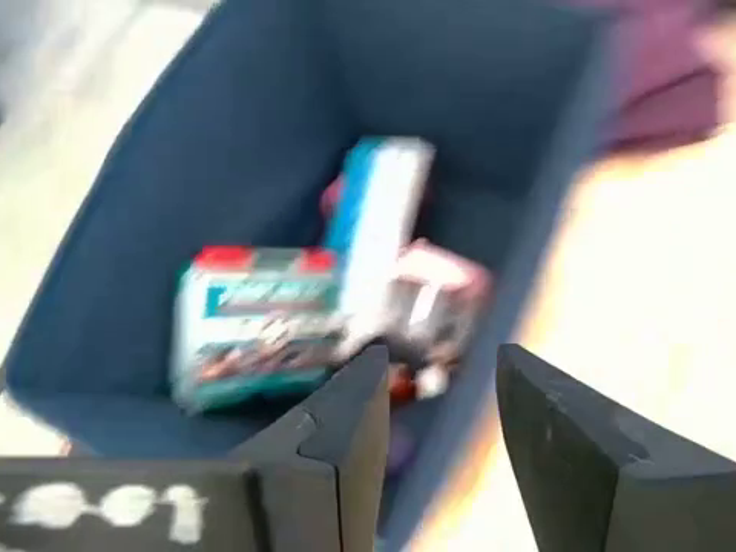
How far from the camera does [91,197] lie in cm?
32.7

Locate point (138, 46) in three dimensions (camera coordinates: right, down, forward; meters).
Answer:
(-0.368, -0.370, 0.827)

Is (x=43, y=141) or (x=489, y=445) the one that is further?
(x=43, y=141)

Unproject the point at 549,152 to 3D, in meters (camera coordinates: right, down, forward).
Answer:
(0.168, -0.113, 0.446)

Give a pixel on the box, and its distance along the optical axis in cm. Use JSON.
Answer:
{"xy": [253, 325], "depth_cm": 41.9}

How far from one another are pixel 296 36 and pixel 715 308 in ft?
1.50

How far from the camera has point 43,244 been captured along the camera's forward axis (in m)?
0.73

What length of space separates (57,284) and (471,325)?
321 millimetres

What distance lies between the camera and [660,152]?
0.52 meters

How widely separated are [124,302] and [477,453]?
0.33 meters

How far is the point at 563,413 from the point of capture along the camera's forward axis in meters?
0.07

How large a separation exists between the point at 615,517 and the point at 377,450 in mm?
42

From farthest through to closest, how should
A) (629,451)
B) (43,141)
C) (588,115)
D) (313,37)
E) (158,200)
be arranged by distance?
1. (43,141)
2. (313,37)
3. (158,200)
4. (588,115)
5. (629,451)

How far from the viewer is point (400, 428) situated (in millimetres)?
472

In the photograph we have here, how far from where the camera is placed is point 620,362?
0.46 m

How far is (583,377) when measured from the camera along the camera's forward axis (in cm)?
46.4

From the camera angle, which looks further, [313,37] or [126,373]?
[313,37]

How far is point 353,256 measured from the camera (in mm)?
469
